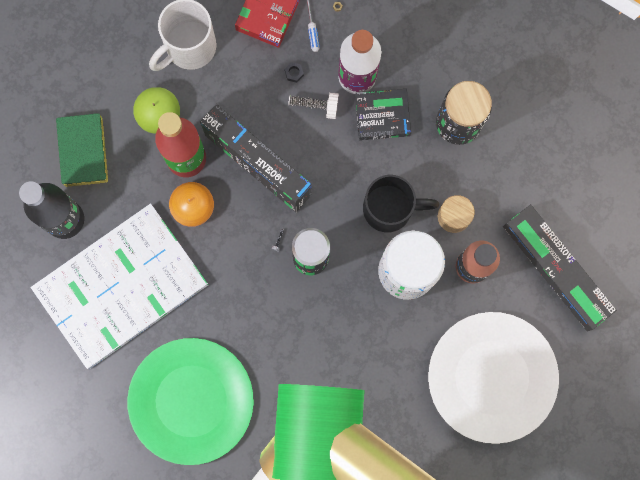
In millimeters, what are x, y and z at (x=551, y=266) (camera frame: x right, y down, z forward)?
(337, 39, 1849)

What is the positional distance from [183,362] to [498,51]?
666 millimetres

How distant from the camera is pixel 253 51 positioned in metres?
1.929

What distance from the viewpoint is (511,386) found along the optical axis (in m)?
1.861

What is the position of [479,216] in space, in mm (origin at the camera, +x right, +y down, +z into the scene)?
(238, -35, 1899)

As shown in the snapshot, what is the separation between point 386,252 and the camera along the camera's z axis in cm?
176.1

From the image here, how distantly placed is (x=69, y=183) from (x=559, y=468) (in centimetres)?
83.0

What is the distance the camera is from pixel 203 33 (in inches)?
75.92

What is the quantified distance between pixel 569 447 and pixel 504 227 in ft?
1.100

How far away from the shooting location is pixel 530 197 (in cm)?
190.3

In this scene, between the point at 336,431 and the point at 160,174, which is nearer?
the point at 336,431

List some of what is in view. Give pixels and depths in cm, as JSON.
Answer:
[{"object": "cylinder", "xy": [456, 214], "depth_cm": 185.2}, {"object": "jar", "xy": [463, 112], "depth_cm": 178.7}]

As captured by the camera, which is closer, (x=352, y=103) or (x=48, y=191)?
(x=48, y=191)

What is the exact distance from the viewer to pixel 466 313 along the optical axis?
1879mm

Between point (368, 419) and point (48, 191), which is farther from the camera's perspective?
point (368, 419)

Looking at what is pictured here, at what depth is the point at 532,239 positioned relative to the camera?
185.4 centimetres

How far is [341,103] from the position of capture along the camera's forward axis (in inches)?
75.58

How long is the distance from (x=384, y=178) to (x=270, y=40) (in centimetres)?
27.9
